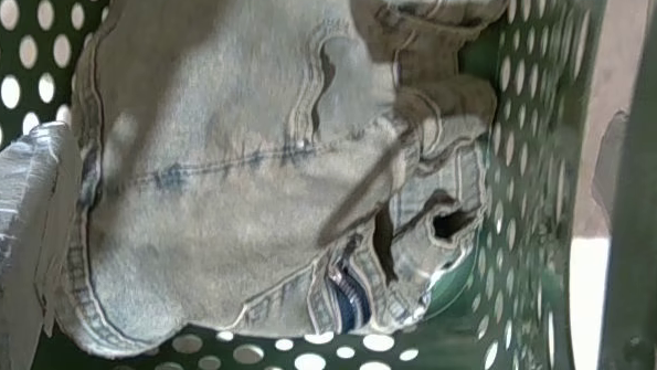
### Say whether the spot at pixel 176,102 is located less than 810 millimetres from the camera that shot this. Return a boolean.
True

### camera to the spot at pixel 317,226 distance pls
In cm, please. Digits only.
36.3

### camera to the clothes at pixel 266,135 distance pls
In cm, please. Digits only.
35.9

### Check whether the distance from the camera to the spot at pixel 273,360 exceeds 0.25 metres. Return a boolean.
True

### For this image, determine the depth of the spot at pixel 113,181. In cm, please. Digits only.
33.0

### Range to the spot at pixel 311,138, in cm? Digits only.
36.7

